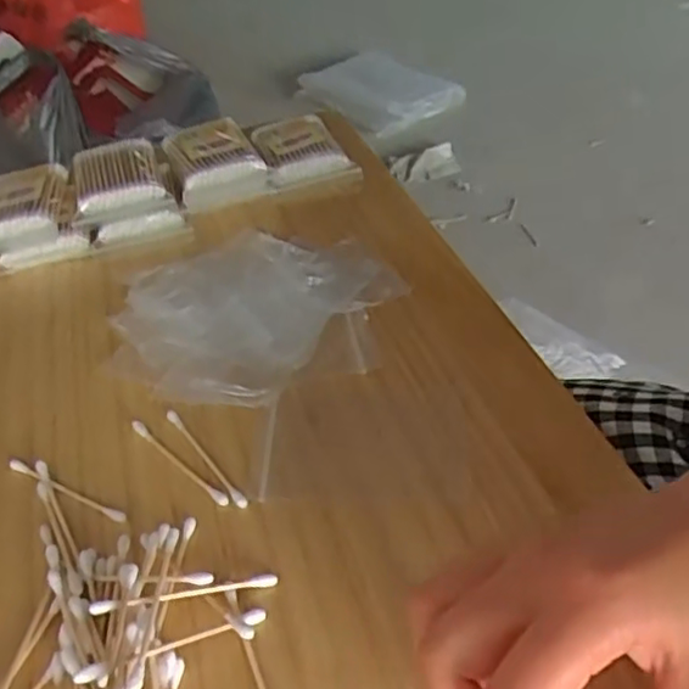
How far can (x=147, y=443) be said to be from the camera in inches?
14.05

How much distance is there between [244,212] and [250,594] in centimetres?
29.6

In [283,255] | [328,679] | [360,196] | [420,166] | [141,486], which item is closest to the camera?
[328,679]

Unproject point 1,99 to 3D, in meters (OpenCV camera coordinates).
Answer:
(-0.583, -0.418, 1.233)

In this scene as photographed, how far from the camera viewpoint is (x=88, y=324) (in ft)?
1.43

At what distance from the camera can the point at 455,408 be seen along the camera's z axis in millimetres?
362

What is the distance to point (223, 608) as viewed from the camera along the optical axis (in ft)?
0.93

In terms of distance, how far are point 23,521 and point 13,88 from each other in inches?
44.25

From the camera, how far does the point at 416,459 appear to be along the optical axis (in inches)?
13.43

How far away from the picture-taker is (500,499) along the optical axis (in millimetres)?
317

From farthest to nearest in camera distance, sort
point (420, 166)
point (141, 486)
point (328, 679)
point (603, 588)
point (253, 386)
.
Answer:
1. point (420, 166)
2. point (253, 386)
3. point (141, 486)
4. point (328, 679)
5. point (603, 588)

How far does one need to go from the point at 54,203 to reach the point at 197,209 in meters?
0.10

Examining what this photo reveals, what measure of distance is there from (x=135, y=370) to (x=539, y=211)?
1406 mm

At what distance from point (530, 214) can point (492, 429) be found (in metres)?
1.37

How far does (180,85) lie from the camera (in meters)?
1.51

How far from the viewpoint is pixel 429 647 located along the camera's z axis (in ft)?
0.74

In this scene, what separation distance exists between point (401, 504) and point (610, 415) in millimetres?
117

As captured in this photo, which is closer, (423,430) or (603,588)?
(603,588)

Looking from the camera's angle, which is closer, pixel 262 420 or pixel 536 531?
pixel 536 531

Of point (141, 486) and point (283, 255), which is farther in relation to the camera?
point (283, 255)

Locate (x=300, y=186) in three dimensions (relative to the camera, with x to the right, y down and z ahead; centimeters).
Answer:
(-3.2, -11.4, 52.4)

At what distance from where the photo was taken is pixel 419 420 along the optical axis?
355 mm

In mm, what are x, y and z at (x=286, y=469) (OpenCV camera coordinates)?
(-27, 58, 337)
